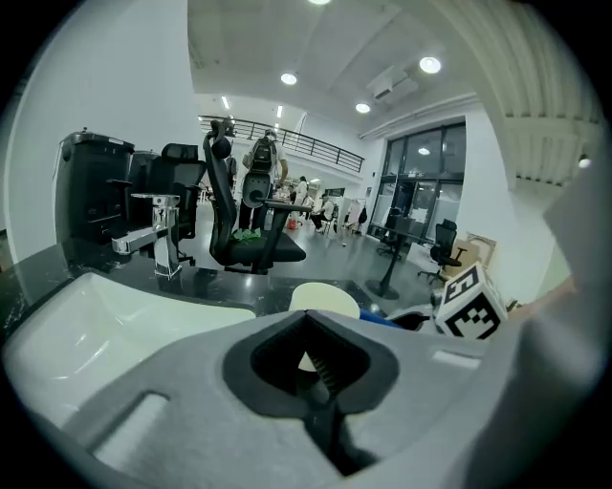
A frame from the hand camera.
**Can you tell how far point (370, 127) is from the camera (metres)?**
Approx. 5.01 meters.

**Give an estimate of the distance between the mug near (325, 298) and point (359, 229). (Unit: metres)**
Approx. 5.97 meters.

**how far is point (421, 301) from point (422, 253) in real life
(Unit: metres)**
Approx. 2.20 meters.

**From the camera's viewpoint, is the mug near (325, 298) closer in than point (422, 253)? Reply YES or NO.**
YES.

**Which of these two is further from the camera: point (339, 112), point (421, 301)?**
Point (339, 112).

**Is point (265, 116) more remote from the camera than point (378, 266)? Reply YES or NO.**
YES.

